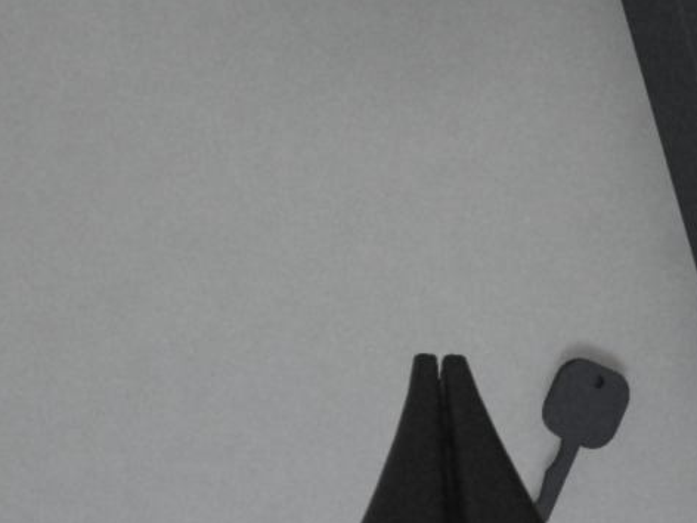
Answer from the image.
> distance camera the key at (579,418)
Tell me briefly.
The depth of the key at (579,418) is 22.1 cm.
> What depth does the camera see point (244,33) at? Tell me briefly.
The camera depth at point (244,33) is 19.5 cm.
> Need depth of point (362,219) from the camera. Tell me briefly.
The camera is separated from point (362,219) by 20.5 cm.
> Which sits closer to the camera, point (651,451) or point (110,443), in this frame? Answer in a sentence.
Weighing point (651,451) against point (110,443) for camera distance, the nearer is point (110,443).
